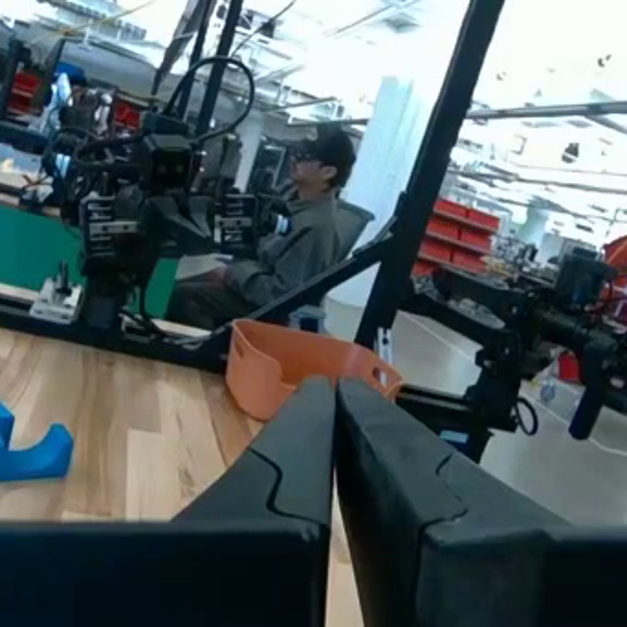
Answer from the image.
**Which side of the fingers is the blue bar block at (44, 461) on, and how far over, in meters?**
Lining my fingers up with the blue bar block at (44, 461) takes a sideways move of 0.190 m to the left.

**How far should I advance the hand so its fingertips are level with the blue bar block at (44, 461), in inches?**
In the pointing direction, the distance still to close between the jaws and the blue bar block at (44, 461) is 11.1 in.

